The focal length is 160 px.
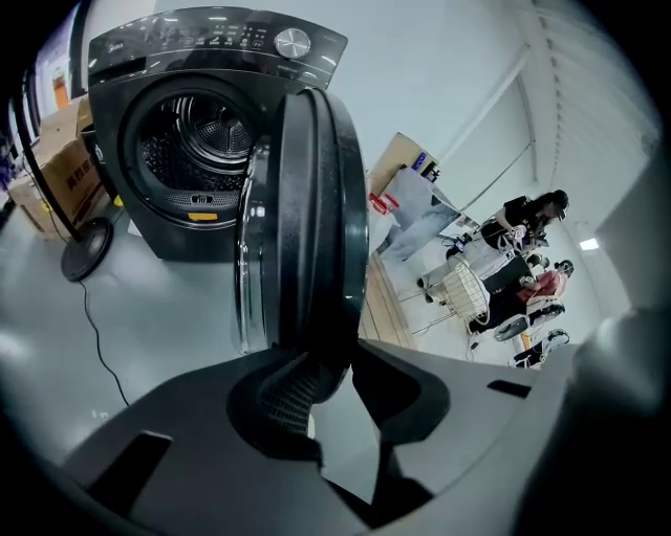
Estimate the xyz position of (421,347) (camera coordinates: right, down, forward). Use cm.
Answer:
(76.9, 71.7, 120.9)

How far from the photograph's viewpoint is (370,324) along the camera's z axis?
3.070ft

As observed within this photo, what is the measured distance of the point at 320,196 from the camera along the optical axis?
7.6cm

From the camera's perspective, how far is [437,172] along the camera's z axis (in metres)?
1.258

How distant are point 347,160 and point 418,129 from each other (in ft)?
4.913

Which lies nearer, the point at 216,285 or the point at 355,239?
the point at 355,239

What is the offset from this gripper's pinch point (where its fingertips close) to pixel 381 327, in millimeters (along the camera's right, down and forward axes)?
(295, 348, 871)

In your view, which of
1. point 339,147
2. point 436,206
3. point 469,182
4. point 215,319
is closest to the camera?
point 339,147

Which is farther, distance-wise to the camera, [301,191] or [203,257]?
[203,257]

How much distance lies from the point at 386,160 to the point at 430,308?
1516mm

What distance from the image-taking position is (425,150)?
1.099m

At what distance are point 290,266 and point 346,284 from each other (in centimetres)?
2.9

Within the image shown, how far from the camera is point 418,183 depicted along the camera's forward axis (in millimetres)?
1084

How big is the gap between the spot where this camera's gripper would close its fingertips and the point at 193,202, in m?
0.605

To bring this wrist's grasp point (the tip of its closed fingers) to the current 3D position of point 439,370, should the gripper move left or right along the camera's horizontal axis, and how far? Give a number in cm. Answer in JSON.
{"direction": "right", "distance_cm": 3.5}

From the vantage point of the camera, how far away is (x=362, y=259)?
7.8cm

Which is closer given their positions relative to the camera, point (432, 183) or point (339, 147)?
point (339, 147)

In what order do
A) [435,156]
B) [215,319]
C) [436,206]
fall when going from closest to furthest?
[215,319]
[436,206]
[435,156]

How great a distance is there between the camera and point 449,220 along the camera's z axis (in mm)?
1218

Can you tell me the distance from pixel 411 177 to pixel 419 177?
0.074 meters

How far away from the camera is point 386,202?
693 mm

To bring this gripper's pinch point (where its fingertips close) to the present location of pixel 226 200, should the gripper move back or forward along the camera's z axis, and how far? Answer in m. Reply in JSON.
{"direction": "forward", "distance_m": 0.330}

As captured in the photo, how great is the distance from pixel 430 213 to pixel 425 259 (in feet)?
3.725

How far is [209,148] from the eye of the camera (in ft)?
1.755

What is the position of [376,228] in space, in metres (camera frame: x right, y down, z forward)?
(0.205, -0.184, 0.749)

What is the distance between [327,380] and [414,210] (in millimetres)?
1333

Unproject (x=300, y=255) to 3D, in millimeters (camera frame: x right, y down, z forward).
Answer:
(-17, -5, 78)
